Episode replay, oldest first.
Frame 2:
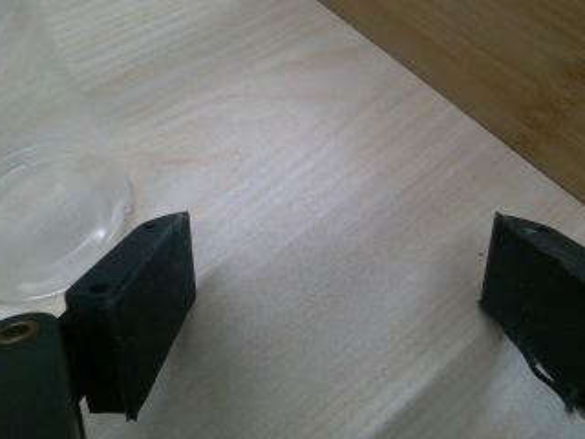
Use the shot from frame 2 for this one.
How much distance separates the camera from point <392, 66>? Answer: 14.3 centimetres.
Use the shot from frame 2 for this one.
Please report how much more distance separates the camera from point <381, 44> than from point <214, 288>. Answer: Depth difference is 3.9 centimetres.
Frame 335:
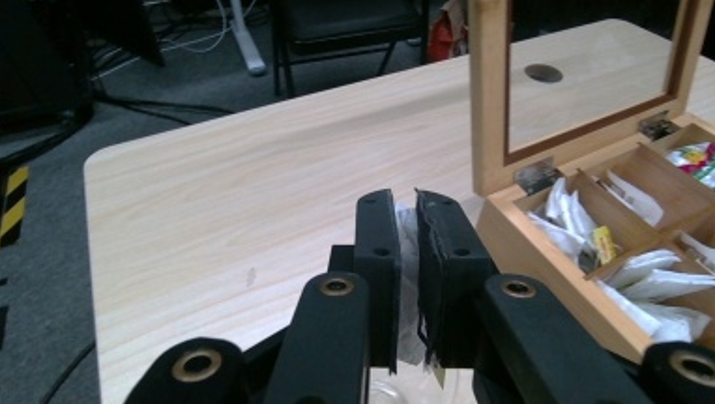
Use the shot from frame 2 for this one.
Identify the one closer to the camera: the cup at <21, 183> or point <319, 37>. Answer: The cup at <21, 183> is nearer the lens.
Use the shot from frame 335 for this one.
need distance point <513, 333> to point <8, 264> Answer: Around 146.5 centimetres, point to point.
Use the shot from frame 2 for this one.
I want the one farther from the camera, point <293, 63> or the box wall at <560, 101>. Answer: I'd go with point <293, 63>.
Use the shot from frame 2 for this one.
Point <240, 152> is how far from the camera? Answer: Around 12.8 centimetres.
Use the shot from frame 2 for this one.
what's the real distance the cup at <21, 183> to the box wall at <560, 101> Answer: My estimate is 15.4 centimetres.
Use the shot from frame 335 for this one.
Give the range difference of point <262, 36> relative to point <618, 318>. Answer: Estimated 183.8 centimetres.
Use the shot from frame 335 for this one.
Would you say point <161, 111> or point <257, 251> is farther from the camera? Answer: Point <161, 111> sits farther back.
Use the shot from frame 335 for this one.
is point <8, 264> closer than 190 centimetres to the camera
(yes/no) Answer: Yes.
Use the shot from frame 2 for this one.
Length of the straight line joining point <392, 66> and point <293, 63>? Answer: About 3.6 centimetres, straight-line.
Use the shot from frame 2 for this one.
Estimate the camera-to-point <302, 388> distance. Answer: I'd estimate 9.4 centimetres.
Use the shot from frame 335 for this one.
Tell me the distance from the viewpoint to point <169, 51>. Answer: Somewhere near 197.8 centimetres.
